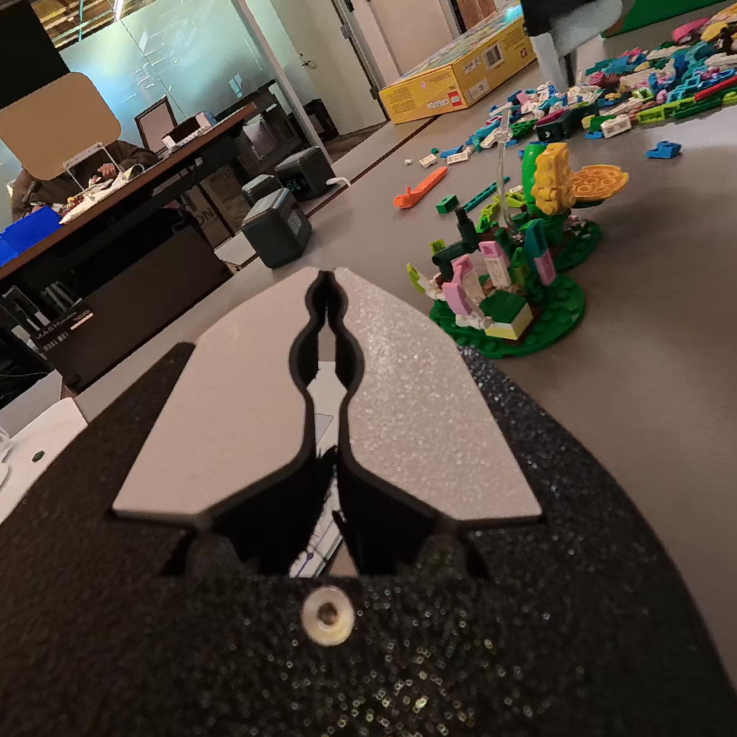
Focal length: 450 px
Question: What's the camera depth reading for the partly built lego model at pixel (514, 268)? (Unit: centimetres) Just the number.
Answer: 21.3

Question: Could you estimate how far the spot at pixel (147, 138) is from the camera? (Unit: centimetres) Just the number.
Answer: 233.1

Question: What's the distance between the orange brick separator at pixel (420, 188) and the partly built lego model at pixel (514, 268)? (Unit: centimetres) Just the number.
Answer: 24.5

